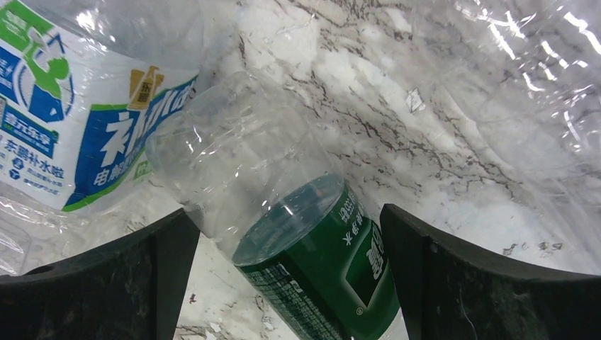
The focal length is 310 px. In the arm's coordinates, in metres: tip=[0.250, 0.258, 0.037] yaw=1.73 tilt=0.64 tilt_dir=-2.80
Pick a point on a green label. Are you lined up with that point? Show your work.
Green label: at (324, 282)
Spot straight below the gripper: (288, 209)
Error right in the image ≈ 0.020 m
Error up in the image ≈ -0.014 m
Image right, in the arm's axes = (cos(yaw), sin(yaw)) = (cos(1.73), sin(1.73)) = (-0.159, 0.987)
Image up, in the arm's axes = (-sin(yaw), cos(yaw)) = (-0.987, -0.159)
Move = error right × image right + error up × image up = 0.020 × (-0.159, 0.987) + (-0.014) × (-0.987, -0.159) = (0.011, 0.022) m
New position = tip + move = (0.250, 0.258) + (0.011, 0.022) = (0.261, 0.280) m
Distance to move = √(0.011² + 0.022²) = 0.025 m
Lined up (within 0.02 m)? 0.025 ≥ 0.02, so no
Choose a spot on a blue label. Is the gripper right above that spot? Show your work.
Blue label: at (120, 127)
Spot straight below the gripper: (288, 209)
Error right in the image ≈ -0.059 m
Error up in the image ≈ 0.043 m
Image right, in the arm's axes = (cos(yaw), sin(yaw)) = (cos(1.73), sin(1.73)) = (-0.159, 0.987)
Image up, in the arm's axes = (-sin(yaw), cos(yaw)) = (-0.987, -0.159)
Move = error right × image right + error up × image up = -0.059 × (-0.159, 0.987) + 0.043 × (-0.987, -0.159) = (-0.033, -0.065) m
New position = tip + move = (0.250, 0.258) + (-0.033, -0.065) = (0.217, 0.193) m
Distance to move = √((-0.033)² + (-0.065)²) = 0.073 m
Lined up (within 0.02 m)? 0.073 ≥ 0.02, so no
